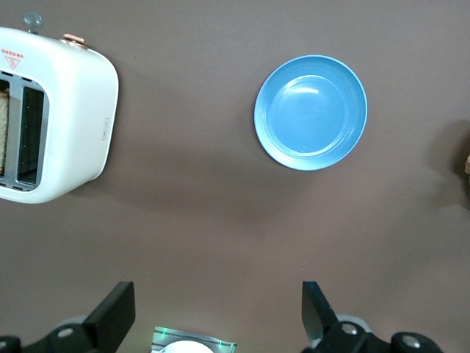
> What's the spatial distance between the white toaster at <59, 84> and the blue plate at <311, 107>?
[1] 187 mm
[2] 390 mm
[2] 390 mm
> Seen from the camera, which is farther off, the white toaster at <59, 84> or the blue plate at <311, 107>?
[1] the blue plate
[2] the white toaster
[1] the blue plate
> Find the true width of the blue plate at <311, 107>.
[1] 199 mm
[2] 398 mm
[1] 199 mm
